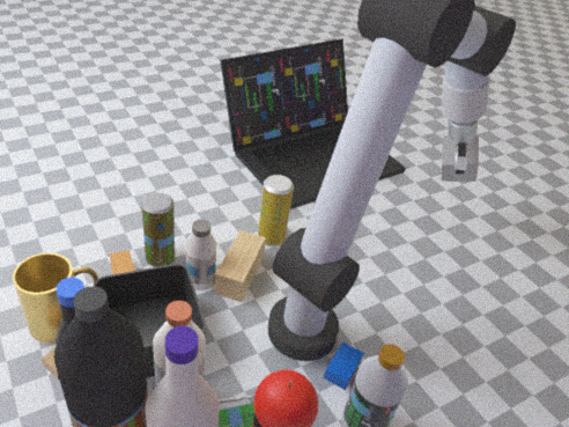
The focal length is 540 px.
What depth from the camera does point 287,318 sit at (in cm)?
82.8

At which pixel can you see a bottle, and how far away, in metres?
(182, 421), 0.517 metres

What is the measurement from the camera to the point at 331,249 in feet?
2.367

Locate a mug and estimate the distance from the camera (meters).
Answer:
(45,303), 0.743 meters

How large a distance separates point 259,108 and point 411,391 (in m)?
0.698

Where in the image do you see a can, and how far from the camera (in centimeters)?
(159, 229), 88.0 centimeters

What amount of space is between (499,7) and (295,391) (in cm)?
210.9

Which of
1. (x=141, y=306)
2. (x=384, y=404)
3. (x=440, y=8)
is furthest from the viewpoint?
(x=141, y=306)

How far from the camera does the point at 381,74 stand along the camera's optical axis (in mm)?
611

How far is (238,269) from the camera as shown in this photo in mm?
894

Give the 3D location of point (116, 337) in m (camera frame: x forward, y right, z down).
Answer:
(0.509, -0.162, 0.119)

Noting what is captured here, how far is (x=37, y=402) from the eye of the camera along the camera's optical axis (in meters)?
0.727

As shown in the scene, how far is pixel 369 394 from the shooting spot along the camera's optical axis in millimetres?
677

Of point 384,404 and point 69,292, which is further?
point 384,404

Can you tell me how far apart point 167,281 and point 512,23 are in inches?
25.32

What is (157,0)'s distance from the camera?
6.263 feet

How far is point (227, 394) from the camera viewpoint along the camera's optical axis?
2.540 feet

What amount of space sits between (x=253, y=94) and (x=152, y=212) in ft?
1.539

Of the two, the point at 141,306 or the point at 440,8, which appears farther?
the point at 141,306

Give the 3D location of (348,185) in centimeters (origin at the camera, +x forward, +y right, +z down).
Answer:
(67.5, 7.9, -3.4)
